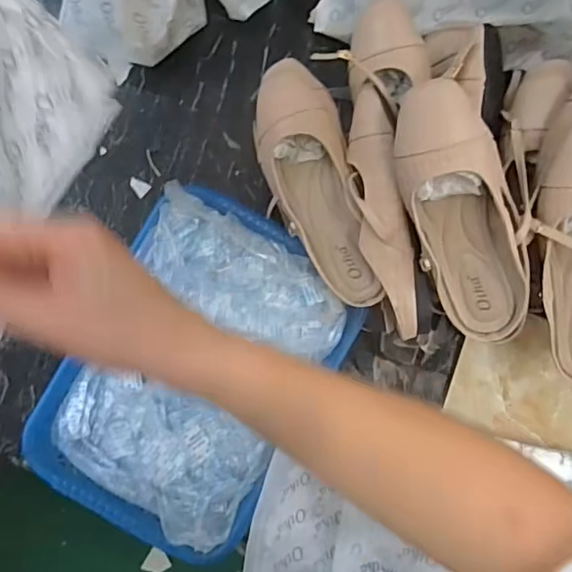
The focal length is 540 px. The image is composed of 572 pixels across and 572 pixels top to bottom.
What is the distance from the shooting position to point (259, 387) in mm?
259

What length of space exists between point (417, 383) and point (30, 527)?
118.3 centimetres

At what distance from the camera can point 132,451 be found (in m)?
0.542

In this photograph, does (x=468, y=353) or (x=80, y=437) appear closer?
(x=80, y=437)

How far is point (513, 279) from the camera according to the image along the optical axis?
0.486 m

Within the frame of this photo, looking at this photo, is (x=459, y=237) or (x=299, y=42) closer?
(x=459, y=237)

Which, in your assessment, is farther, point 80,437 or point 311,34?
point 311,34

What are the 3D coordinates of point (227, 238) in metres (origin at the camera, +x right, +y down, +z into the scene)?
(-0.060, -0.049, 0.557)

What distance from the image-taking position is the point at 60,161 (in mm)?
410

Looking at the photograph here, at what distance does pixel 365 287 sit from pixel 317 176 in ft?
0.390

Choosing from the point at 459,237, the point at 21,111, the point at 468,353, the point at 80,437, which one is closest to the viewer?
the point at 21,111

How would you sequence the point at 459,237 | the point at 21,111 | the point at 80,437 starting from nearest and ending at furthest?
1. the point at 21,111
2. the point at 459,237
3. the point at 80,437

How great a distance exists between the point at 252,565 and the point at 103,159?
472 millimetres

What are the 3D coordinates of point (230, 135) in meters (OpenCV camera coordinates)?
(-0.065, -0.178, 0.643)

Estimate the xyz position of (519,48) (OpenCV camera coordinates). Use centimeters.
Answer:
(25.4, -25.9, 59.4)

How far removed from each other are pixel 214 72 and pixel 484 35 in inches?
12.14

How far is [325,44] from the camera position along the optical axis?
631mm

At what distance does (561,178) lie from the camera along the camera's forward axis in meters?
0.463

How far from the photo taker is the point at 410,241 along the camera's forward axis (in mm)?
489

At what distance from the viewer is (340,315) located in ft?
1.797

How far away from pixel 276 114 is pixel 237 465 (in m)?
0.353

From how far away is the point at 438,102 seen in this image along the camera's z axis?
0.420 m

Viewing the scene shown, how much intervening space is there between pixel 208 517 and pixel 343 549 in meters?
0.148
